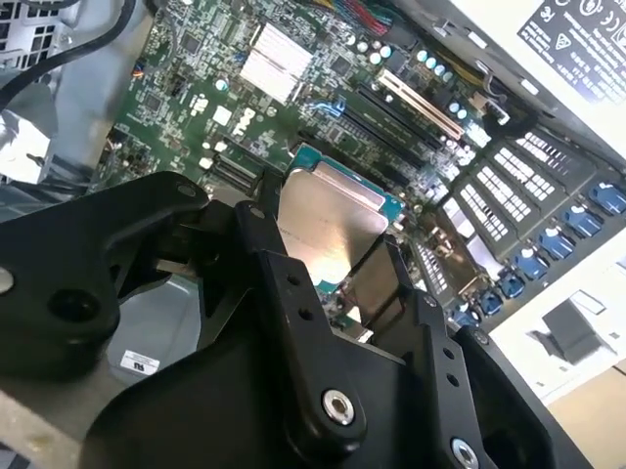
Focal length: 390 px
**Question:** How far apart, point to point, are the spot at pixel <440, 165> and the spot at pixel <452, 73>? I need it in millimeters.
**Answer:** It comes to 81 mm.

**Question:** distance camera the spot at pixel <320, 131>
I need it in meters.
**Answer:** The camera is 0.335 m from the spot at pixel <320, 131>.

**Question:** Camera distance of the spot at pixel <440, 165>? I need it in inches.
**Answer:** Roughly 13.8 in from the viewpoint.

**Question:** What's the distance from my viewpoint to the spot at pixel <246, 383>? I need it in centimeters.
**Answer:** Around 6.8 cm.

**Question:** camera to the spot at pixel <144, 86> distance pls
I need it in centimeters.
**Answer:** Estimated at 31.6 cm.

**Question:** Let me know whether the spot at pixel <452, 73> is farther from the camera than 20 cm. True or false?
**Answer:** True.

